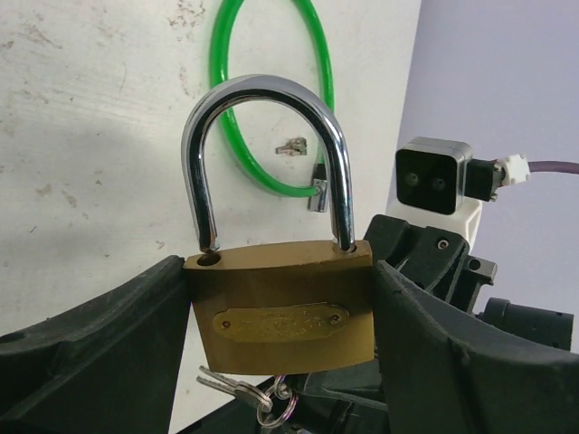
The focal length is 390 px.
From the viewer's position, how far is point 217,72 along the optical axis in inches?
12.16

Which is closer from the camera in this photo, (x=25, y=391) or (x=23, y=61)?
(x=25, y=391)

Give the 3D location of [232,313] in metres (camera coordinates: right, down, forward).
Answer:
(-0.020, 0.033, 0.135)

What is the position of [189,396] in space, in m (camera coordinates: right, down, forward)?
(-0.093, 0.167, 0.361)

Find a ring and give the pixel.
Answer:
(263, 420)

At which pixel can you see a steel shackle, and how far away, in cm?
(263, 87), 11.7 cm

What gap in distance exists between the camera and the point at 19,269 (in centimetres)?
22.0

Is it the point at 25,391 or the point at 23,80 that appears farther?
the point at 23,80

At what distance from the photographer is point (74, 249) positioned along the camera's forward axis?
245mm

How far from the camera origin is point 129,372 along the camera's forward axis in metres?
0.091

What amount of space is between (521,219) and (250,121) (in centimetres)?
54.0

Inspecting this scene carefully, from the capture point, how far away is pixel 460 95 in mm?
722

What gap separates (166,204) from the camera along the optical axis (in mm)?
300

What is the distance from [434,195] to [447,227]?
21mm

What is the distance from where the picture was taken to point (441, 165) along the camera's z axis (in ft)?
0.768

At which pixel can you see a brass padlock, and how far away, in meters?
(278,303), 0.133 meters

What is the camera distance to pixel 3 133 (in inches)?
7.97

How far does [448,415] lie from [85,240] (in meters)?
0.243

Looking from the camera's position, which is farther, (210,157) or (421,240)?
(210,157)
